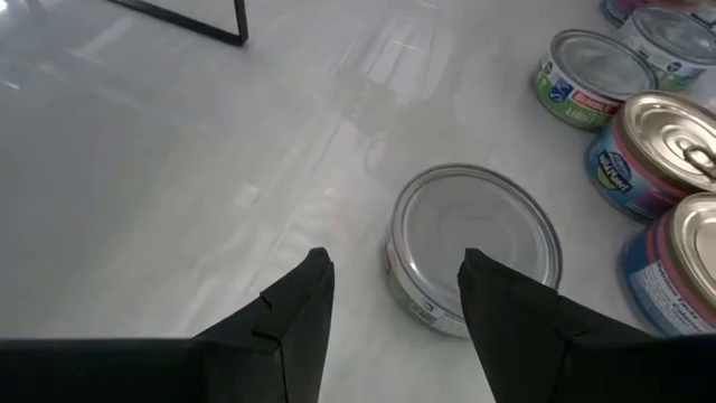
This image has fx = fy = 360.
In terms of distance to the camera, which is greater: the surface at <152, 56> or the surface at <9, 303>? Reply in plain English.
My answer is the surface at <152, 56>.
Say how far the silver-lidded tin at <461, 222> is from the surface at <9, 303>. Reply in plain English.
209 mm
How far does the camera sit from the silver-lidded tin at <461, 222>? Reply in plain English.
It's roughly 182 mm from the lens.
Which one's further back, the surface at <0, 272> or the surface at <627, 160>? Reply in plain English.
It would be the surface at <627, 160>.
